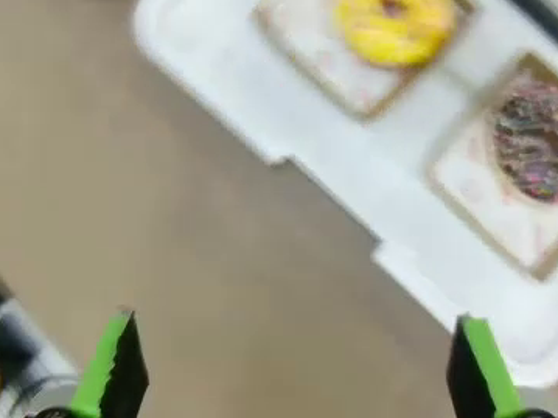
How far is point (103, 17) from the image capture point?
0.470 m

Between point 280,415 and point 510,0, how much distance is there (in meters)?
0.346

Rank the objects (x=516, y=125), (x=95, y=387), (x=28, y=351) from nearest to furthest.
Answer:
(x=95, y=387), (x=516, y=125), (x=28, y=351)

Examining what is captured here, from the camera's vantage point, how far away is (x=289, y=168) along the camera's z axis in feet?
1.485

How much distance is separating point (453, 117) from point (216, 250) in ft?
0.731

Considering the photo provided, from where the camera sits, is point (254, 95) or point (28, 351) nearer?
point (254, 95)

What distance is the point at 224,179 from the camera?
0.454 meters

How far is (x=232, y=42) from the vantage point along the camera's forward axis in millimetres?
459

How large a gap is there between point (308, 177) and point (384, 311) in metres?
0.123

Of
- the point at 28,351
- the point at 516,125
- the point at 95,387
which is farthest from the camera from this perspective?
the point at 28,351

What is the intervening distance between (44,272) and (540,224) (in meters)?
0.420

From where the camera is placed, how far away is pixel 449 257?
1.435 feet

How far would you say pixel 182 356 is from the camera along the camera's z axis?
1.456 ft

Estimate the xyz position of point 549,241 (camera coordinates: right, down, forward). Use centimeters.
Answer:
(22.4, 2.9, 43.1)

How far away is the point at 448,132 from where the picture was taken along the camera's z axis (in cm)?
44.8

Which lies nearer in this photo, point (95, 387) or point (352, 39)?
point (95, 387)

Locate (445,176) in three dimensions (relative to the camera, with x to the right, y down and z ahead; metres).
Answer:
(0.134, -0.025, 0.442)

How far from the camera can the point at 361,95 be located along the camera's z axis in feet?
1.483

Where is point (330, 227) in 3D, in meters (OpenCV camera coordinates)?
(0.041, 0.015, 0.448)

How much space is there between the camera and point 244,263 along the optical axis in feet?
1.470

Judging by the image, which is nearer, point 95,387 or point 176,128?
point 95,387

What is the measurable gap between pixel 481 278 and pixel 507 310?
0.115ft

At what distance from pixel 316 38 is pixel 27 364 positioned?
47.4cm
